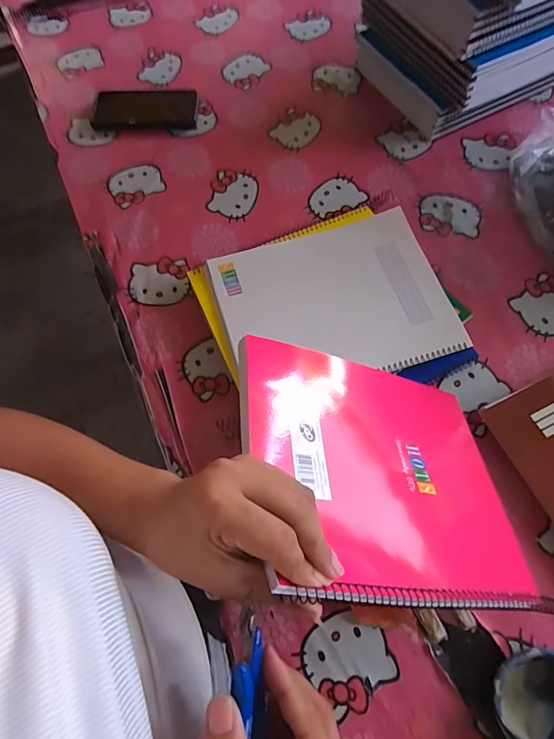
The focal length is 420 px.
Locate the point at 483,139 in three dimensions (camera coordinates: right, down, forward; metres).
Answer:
(0.306, -0.342, 0.618)

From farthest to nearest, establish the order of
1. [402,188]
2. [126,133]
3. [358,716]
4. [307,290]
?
1. [126,133]
2. [402,188]
3. [307,290]
4. [358,716]

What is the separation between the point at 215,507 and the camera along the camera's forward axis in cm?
21.0

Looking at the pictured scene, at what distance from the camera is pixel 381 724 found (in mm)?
355

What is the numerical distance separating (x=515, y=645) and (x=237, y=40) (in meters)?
0.970

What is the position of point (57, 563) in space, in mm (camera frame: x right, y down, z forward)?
(-96, 85, 182)

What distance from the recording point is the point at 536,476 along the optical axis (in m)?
0.426

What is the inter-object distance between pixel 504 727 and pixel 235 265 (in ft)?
1.641

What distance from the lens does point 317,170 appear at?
23.84 inches

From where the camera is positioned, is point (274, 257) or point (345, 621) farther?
point (274, 257)

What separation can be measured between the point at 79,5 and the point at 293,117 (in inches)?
20.02

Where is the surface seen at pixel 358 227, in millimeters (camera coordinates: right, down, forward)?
(102, -178, 519)

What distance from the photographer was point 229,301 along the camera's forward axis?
1.598ft

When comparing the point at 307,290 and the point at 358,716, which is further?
the point at 307,290

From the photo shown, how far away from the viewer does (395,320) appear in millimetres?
465

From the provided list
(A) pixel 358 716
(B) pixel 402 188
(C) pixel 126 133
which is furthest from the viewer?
(C) pixel 126 133

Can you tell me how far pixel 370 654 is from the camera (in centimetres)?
37.5

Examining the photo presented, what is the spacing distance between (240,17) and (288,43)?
11.4cm

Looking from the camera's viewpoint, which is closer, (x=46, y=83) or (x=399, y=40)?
(x=399, y=40)

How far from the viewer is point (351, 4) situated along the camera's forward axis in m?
0.766

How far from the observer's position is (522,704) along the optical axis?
34.9 centimetres

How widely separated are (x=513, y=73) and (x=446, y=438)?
1.695 ft

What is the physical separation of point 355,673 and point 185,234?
0.533 m
